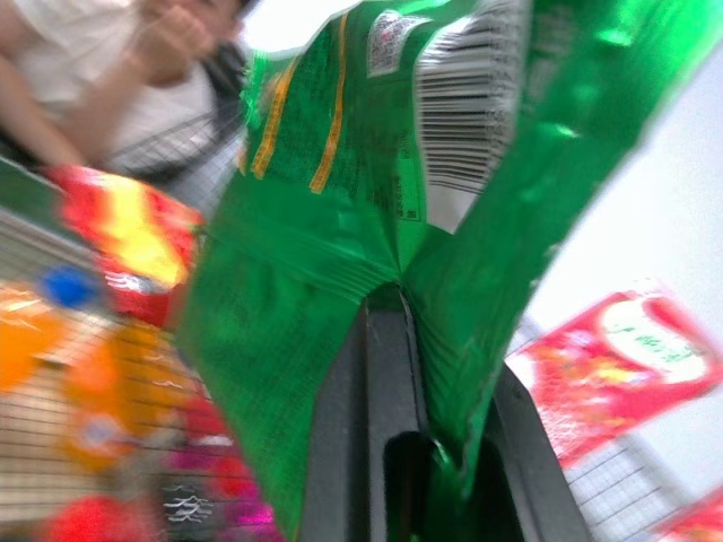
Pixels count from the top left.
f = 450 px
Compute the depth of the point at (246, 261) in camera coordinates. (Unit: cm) 13.8 centimetres
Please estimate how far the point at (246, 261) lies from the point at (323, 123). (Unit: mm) 47 millimetres
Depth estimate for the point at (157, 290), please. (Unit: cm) 23.3 centimetres
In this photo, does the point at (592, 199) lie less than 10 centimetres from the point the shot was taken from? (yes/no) yes
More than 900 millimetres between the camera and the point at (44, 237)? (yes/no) no
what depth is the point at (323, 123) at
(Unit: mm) 127 millimetres
